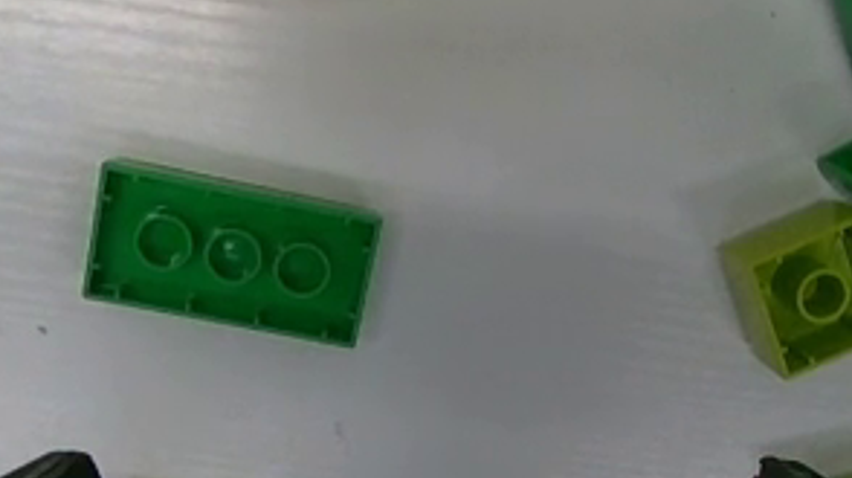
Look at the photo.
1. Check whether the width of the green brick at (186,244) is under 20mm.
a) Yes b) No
b
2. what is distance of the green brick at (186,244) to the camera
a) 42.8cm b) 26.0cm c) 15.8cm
b
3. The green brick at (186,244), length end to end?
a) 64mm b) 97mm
a
